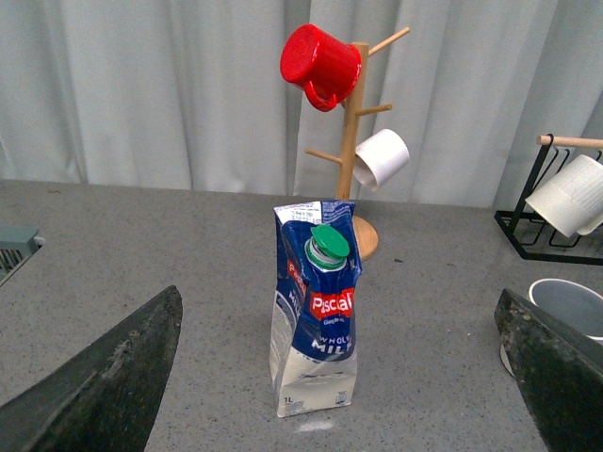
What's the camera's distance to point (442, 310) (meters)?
0.495m
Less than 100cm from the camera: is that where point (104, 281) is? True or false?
true
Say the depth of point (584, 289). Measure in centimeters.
39.4cm
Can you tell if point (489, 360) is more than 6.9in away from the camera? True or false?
true
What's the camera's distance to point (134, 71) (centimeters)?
61.0cm
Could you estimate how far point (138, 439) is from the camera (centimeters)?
8.0cm
